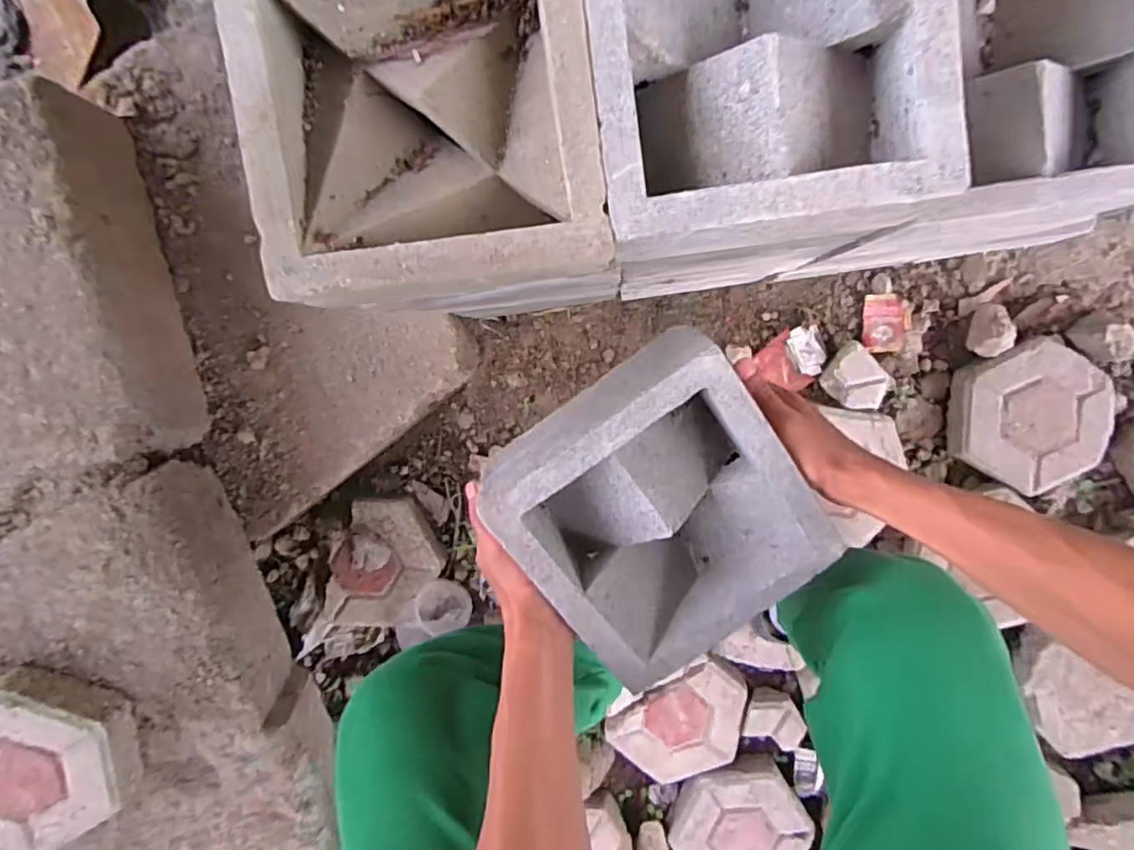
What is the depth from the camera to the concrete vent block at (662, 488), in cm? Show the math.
Edge pixels: (537, 590), (769, 422)
Physical size across the view ≈ 21.2 cm
Apparent size = √((769 − 537)² + (590 − 422)²) = 286 px
Focal length ≈ 660 px
Depth = focal length × physical size / apparent size = 660 × 21.2 / 286 = 48.9 cm
